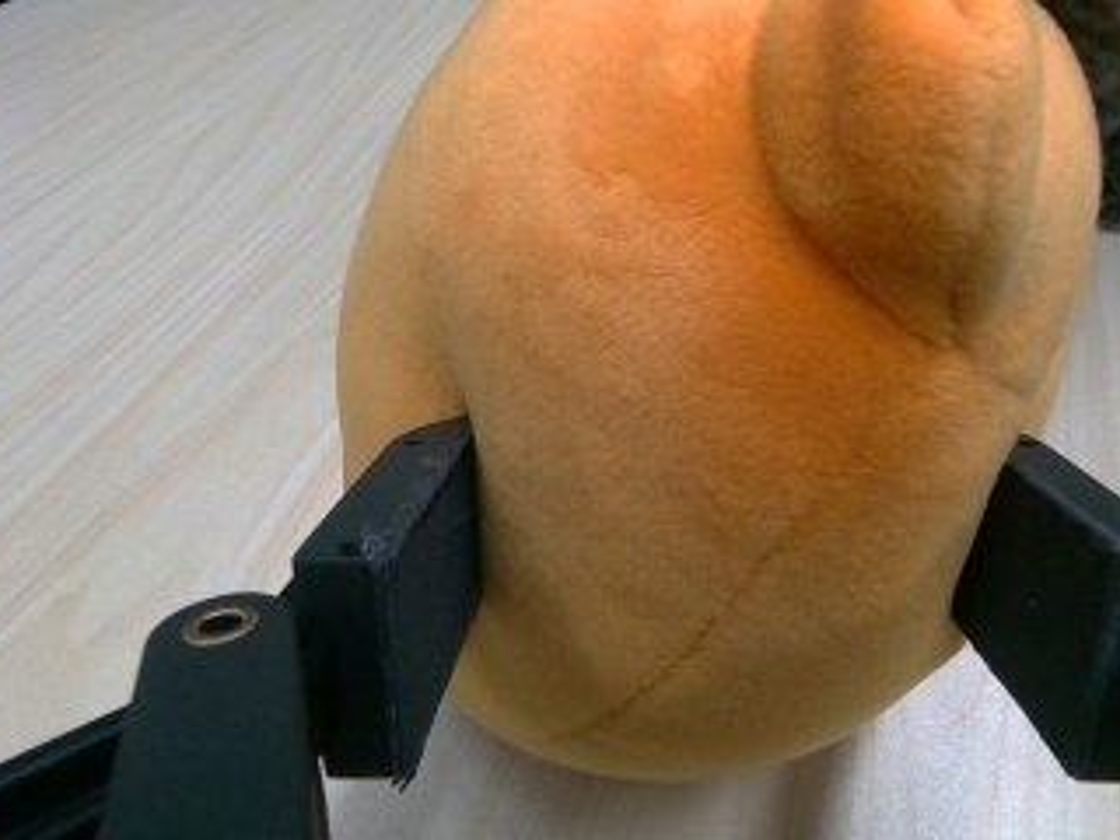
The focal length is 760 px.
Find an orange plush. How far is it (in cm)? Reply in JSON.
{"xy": [719, 260], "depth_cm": 6.9}
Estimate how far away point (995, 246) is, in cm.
6.2
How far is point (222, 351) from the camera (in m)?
0.224
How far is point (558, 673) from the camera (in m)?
0.088
